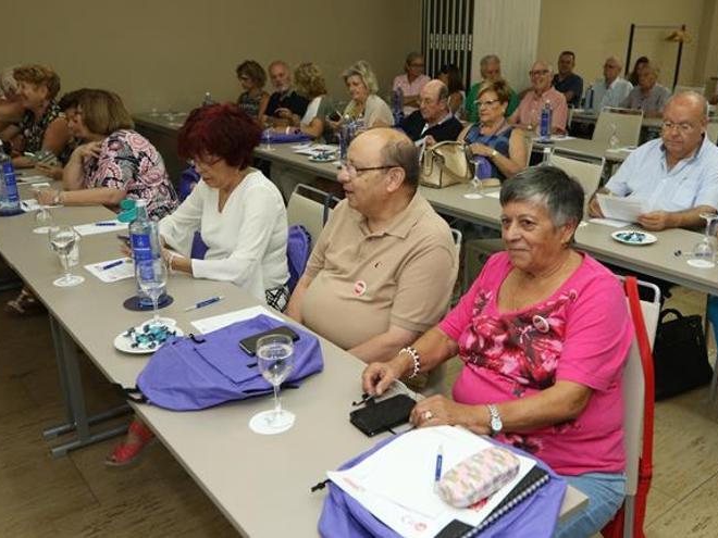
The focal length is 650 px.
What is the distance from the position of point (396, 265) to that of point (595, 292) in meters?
0.70

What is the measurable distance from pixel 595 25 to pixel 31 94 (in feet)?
27.2

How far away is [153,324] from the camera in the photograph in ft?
6.51

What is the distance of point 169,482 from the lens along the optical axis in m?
2.53

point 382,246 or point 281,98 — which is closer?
point 382,246

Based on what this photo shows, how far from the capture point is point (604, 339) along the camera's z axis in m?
1.51

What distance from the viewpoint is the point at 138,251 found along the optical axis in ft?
7.01

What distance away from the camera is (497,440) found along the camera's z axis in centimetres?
154

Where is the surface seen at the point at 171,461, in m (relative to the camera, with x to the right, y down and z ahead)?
(-0.74, 0.77, 2.64)

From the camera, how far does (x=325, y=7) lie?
8082 millimetres

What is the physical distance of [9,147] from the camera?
5.12 m

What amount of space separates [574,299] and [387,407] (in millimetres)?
527

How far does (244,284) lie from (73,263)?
67 cm

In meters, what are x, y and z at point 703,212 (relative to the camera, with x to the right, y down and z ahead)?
(1.64, -0.27, 3.02)

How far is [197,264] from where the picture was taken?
241 cm

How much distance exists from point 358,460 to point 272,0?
24.4ft

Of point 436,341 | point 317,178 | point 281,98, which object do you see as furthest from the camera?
point 281,98

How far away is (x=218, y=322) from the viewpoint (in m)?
2.03

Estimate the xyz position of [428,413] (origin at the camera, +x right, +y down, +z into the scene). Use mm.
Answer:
(152, 318, 1426)

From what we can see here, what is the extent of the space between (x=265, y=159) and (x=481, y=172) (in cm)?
203

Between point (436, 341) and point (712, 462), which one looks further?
point (712, 462)

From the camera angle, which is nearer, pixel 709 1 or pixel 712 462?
pixel 712 462

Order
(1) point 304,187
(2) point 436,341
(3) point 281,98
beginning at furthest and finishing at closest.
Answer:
(3) point 281,98 > (1) point 304,187 > (2) point 436,341
